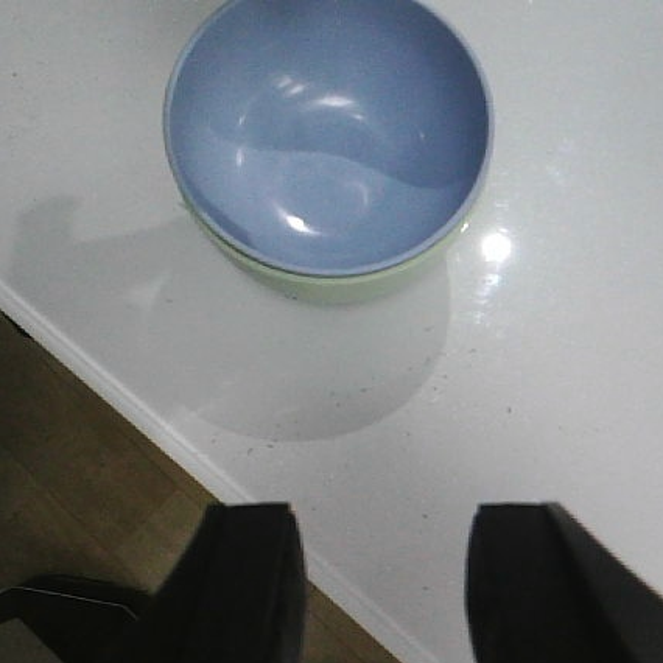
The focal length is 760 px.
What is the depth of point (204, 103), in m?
0.33
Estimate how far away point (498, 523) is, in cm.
10.4
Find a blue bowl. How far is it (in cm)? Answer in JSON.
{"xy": [329, 123], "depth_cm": 36.7}
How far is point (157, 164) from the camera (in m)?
0.39
